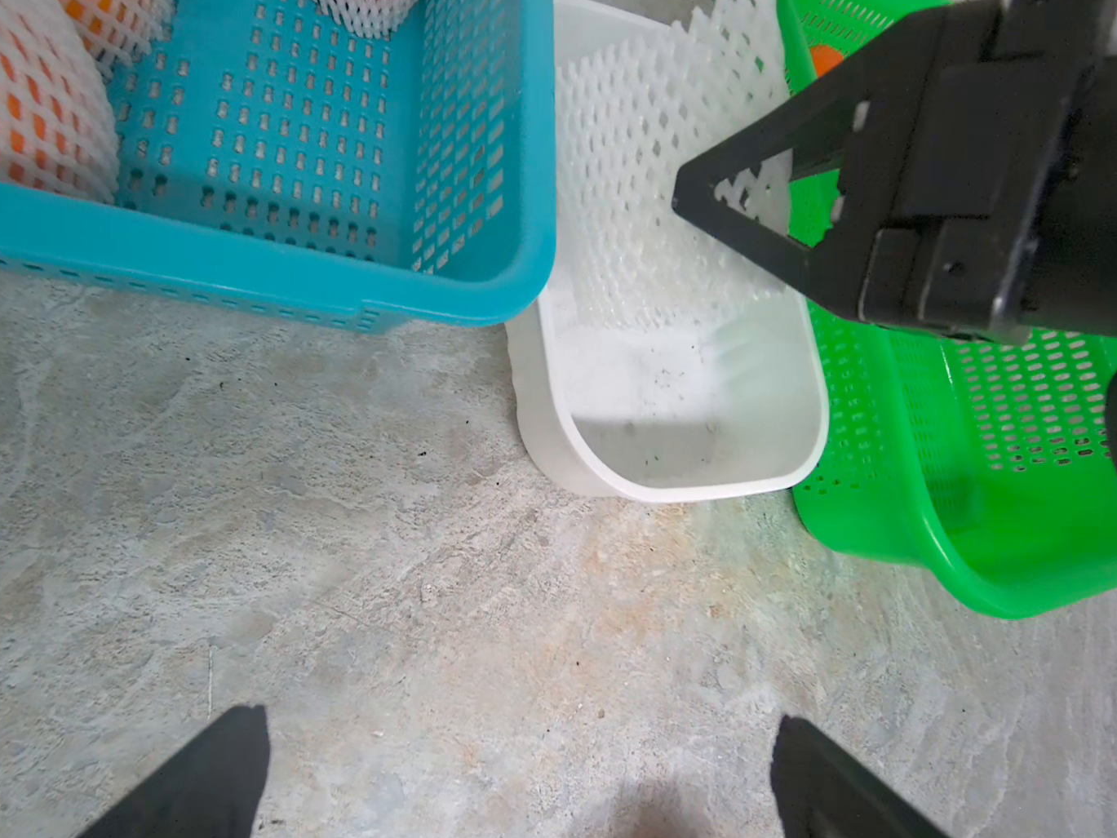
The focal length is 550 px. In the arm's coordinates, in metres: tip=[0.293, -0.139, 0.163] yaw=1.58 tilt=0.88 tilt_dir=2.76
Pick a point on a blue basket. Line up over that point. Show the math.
Blue basket: at (340, 170)
Going straight down, the gripper lands at: (377, 659)
Offset right in the picture ≈ -0.037 m
Offset up in the picture ≈ 0.211 m
Picture right, in the arm's axes = (cos(yaw), sin(yaw)) = (cos(1.58), sin(1.58)) = (-0.009, 1.000)
Picture up, in the arm's axes = (-sin(yaw), cos(yaw)) = (-1.000, -0.009)
Move = offset right · picture right + offset up · picture up = -0.037 · (-0.009, 1.000) + 0.211 · (-1.000, -0.009) = (-0.211, -0.039) m
Goal = tip + move = (0.293, -0.139) + (-0.211, -0.039) = (0.082, -0.178) m
Distance to move = √((-0.211)² + (-0.039)²) = 0.215 m
Lined up before the move (within 0.02 m)? 0.215 ≥ 0.02, so no
